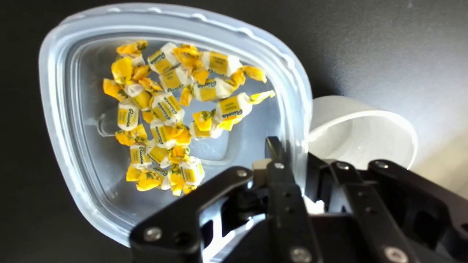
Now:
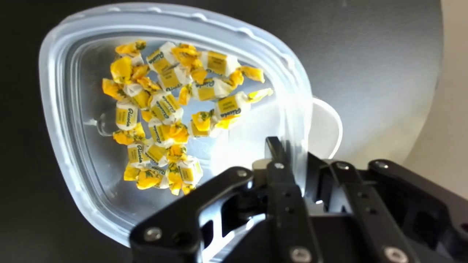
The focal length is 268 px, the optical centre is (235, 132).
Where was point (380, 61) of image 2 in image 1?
[449, 64]
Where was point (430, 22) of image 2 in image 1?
out of view
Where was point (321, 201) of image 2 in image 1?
on the gripper
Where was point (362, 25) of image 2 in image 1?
[431, 25]
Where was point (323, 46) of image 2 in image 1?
[385, 52]
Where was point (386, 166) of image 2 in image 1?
on the gripper
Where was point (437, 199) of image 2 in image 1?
on the gripper
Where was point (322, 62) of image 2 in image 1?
[383, 69]
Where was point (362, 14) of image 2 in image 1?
[431, 13]
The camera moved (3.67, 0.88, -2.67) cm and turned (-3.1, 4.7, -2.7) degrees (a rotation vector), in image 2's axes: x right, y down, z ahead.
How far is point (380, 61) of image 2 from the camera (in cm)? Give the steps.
Match in image 1: (449, 64)
Lens distortion: small
Without the rotation = (449, 64) rotated by (3.1, -4.7, 2.7) degrees = (421, 62)
Disparity in x = 421 - 380 = 41 px
Pixels from centre = 421 - 235 = 186 px
Depth = (focal length * move right - pixels from centre * move ahead) / disparity = (268 * 3.67 - 186 * (-2.67)) / 41 = (983.56 - (-496.62)) / 41 = 1480.18 / 41 = 36.1 cm
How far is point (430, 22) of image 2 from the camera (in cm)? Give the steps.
Match in image 1: out of view, so can't triangulate
Depth ~ 33.7 cm
